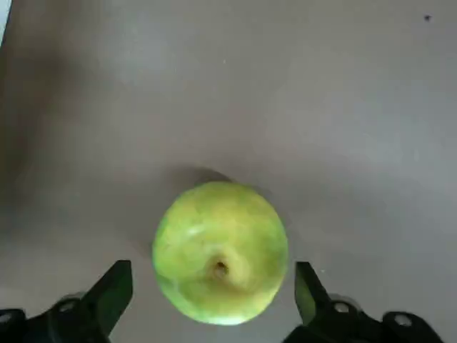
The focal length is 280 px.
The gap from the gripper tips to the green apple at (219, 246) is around 2.1 centimetres.
